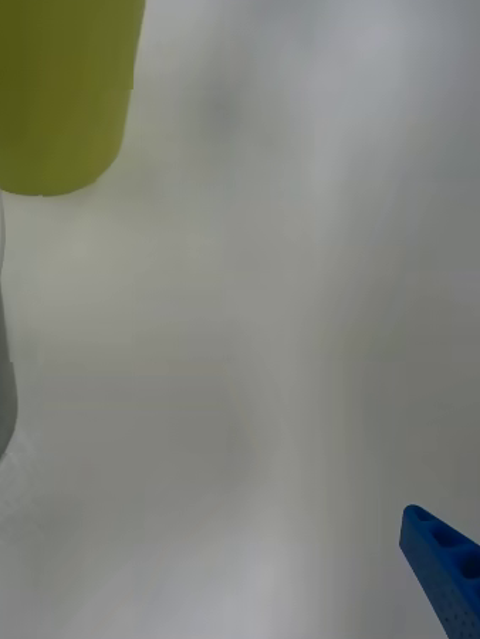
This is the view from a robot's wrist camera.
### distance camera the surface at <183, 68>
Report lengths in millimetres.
606 mm

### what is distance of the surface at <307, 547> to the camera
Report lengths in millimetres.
409 mm

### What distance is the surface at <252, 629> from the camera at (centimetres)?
37.5 cm

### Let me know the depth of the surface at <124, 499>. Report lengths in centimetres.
39.5 cm

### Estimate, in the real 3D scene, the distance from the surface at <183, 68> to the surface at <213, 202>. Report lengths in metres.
0.173 m

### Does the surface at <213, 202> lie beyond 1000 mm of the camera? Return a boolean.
false

